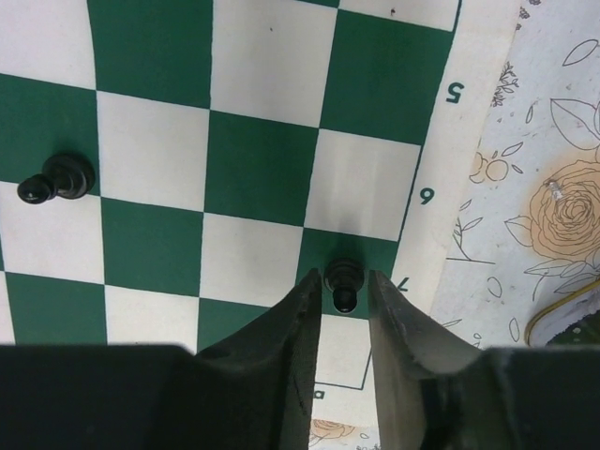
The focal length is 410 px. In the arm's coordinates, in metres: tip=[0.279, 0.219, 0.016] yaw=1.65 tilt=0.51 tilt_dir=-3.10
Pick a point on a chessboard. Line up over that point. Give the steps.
Chessboard: at (246, 110)
Where the gripper would land: (345, 279)
Error right in the image ~ -0.033 m
Error up in the image ~ 0.060 m
Image right, in the arm's axes = (cos(yaw), sin(yaw)) = (cos(1.65), sin(1.65)) = (-0.079, 0.997)
Image up, in the arm's axes = (-sin(yaw), cos(yaw)) = (-0.997, -0.079)
Move = error right * image right + error up * image up = -0.033 * (-0.079, 0.997) + 0.060 * (-0.997, -0.079) = (-0.057, -0.038) m
Target = tip + move = (0.279, 0.219) + (-0.057, -0.038) = (0.222, 0.181) m
Length of the move = sqrt((-0.057)**2 + (-0.038)**2) = 0.069 m
Lined up before the move (within 0.02 m)? 0.069 >= 0.02, so no
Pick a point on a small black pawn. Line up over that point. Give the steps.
Small black pawn: at (67, 180)
Where the gripper would land: (345, 279)
Error right in the image ~ -0.093 m
Error up in the image ~ 0.038 m
Image right, in the arm's axes = (cos(yaw), sin(yaw)) = (cos(1.65), sin(1.65)) = (-0.079, 0.997)
Image up, in the arm's axes = (-sin(yaw), cos(yaw)) = (-0.997, -0.079)
Move = error right * image right + error up * image up = -0.093 * (-0.079, 0.997) + 0.038 * (-0.997, -0.079) = (-0.031, -0.096) m
Target = tip + move = (0.279, 0.219) + (-0.031, -0.096) = (0.248, 0.123) m
Length of the move = sqrt((-0.031)**2 + (-0.096)**2) = 0.101 m
Lined up before the move (within 0.02 m)? 0.101 >= 0.02, so no
